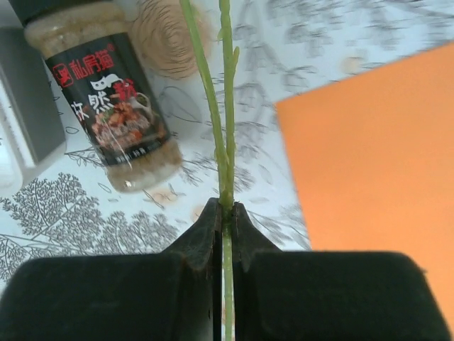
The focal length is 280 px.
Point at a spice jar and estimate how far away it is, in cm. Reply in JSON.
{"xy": [81, 38], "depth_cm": 10.6}
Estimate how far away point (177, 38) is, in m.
0.140
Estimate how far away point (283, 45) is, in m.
0.144
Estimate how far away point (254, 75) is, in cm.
14.9
